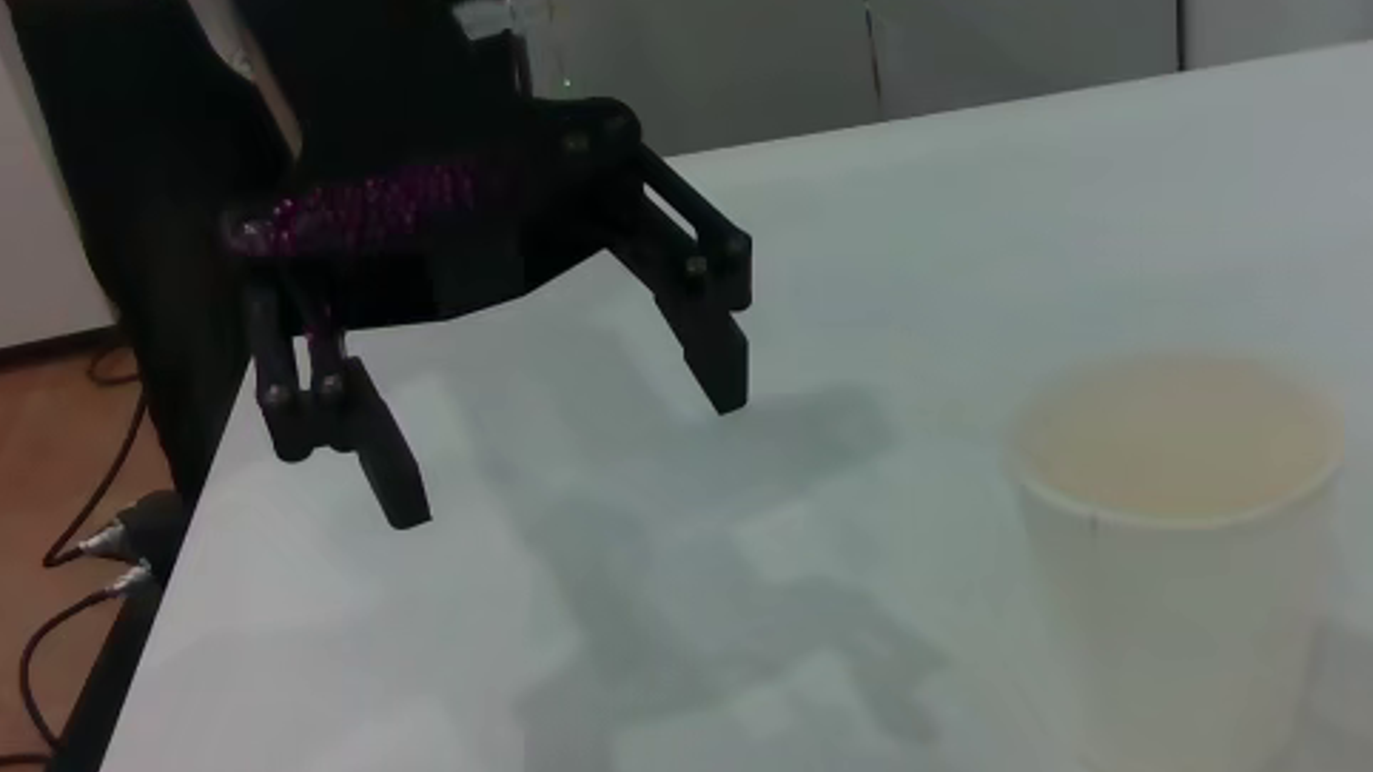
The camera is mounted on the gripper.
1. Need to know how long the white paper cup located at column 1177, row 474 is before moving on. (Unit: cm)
Probably 9.7 centimeters.
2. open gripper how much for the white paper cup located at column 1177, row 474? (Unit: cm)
6.0 centimeters
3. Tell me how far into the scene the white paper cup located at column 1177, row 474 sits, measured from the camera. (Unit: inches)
Approximately 15.2 inches.
